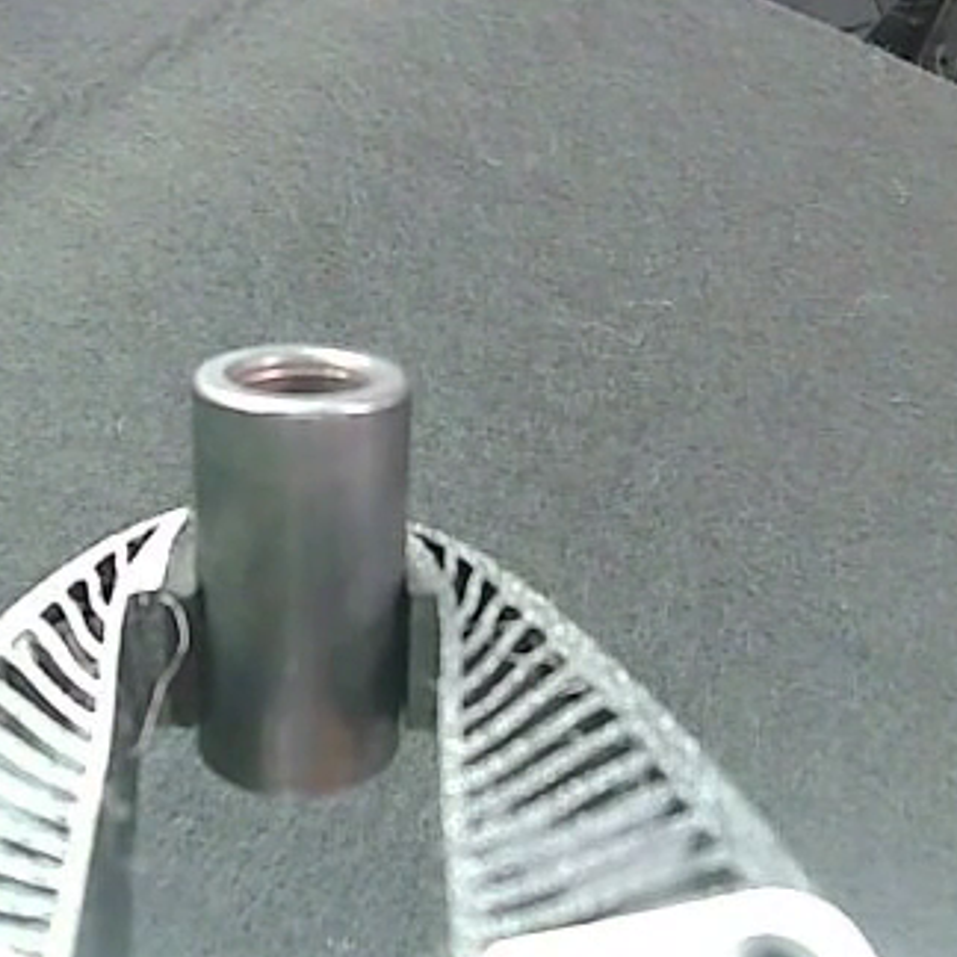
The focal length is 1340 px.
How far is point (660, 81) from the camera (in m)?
0.405
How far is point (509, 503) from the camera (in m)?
0.287
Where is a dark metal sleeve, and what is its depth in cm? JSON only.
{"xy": [302, 426], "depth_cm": 11.4}
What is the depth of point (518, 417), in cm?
30.4
